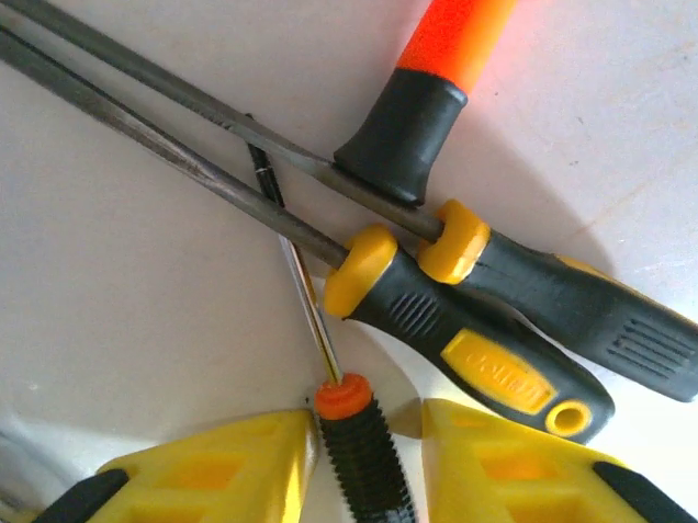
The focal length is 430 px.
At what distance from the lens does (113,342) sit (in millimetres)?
78

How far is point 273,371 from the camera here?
0.083 m

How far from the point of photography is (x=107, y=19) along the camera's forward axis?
0.062m

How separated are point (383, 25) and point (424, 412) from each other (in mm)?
72

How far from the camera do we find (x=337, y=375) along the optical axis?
0.084 meters

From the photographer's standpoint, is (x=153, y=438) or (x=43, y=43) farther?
(x=153, y=438)

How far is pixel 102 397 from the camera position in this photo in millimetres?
81

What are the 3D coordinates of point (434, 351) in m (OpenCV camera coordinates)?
(0.015, 0.016, 0.076)

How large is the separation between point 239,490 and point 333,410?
0.085 ft

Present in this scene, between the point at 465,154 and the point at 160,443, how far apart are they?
3.18 inches

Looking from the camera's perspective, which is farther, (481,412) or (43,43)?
(481,412)

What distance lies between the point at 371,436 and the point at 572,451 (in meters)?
0.035

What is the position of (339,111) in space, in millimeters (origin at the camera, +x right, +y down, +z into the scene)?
(-1, -24, 70)

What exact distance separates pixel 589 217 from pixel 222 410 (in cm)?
8.0

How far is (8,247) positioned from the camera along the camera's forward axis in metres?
0.071

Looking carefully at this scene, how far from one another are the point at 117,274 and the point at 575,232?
84mm

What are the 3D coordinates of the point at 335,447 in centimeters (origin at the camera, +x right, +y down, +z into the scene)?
(-0.3, 3.7, 8.5)

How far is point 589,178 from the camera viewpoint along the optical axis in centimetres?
7.8

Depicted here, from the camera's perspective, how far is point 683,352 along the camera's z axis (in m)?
0.075

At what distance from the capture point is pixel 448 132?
68mm
